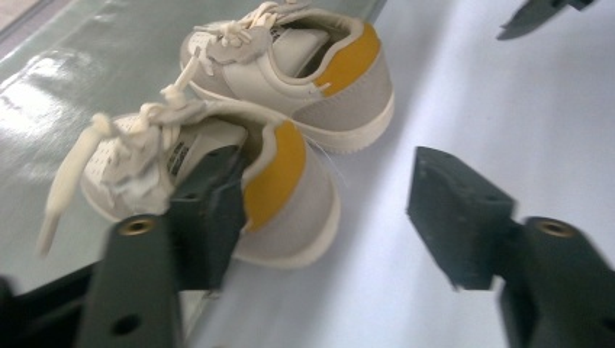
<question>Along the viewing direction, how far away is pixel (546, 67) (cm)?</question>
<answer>The depth is 23.4 cm.</answer>
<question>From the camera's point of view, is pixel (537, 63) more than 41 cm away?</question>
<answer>No.</answer>
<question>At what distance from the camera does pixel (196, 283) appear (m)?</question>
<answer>Close to 0.074 m.</answer>
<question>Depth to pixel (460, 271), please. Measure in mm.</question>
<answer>Somewhere near 79 mm.</answer>
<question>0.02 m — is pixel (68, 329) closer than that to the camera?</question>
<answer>No.</answer>
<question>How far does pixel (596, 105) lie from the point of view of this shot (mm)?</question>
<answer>About 217 mm from the camera.</answer>
